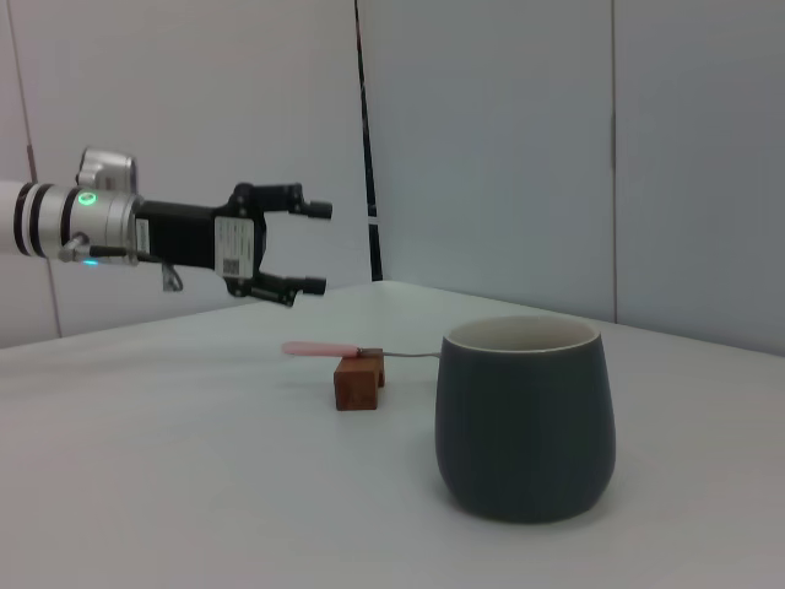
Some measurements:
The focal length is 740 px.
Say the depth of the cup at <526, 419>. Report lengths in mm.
365

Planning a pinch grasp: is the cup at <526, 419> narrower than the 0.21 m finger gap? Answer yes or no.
Yes.

